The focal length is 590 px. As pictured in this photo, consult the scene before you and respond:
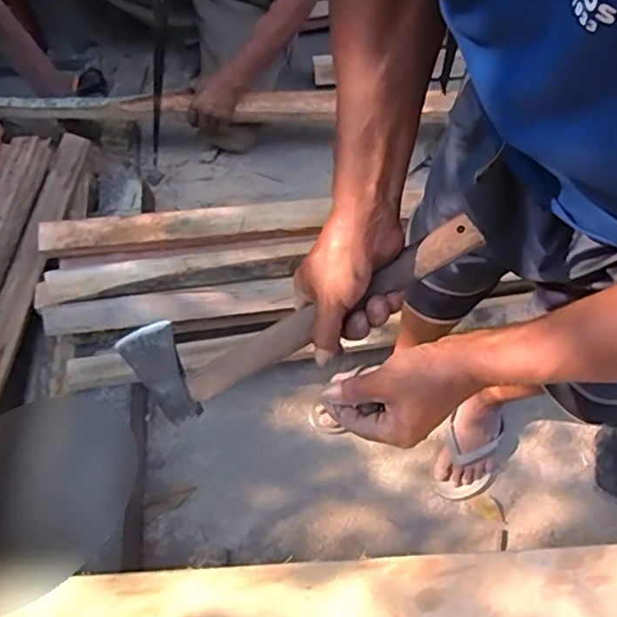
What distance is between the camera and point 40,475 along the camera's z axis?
1065 millimetres

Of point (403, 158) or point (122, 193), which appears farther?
point (122, 193)

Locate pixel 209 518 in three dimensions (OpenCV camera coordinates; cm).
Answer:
(-18.1, 39.4, 110.8)

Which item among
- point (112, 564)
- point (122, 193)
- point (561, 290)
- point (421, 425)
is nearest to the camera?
point (421, 425)

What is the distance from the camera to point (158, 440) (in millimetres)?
1185

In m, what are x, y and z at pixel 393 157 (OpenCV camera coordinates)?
(0.069, -0.119, 0.464)

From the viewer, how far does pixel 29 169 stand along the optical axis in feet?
4.02

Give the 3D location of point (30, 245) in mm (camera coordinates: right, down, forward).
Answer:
(-539, -123, 1196)

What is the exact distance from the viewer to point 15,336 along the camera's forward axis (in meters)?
1.11

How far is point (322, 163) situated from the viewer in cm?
141.8

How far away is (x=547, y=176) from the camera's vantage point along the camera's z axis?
0.57 metres

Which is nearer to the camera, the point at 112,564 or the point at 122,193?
the point at 112,564

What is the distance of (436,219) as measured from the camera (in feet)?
2.30

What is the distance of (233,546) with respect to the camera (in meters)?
1.08

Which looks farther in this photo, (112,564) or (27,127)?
(27,127)

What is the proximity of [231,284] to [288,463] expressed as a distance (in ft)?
1.20

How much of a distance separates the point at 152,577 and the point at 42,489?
1.812ft

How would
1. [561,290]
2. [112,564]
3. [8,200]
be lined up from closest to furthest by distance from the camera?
[561,290] → [112,564] → [8,200]

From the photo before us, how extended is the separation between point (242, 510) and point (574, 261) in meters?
0.79

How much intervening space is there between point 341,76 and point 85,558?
3.108 ft

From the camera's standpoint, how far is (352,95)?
0.44m

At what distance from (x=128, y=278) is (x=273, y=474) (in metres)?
0.46

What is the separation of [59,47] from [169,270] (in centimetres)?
93.2
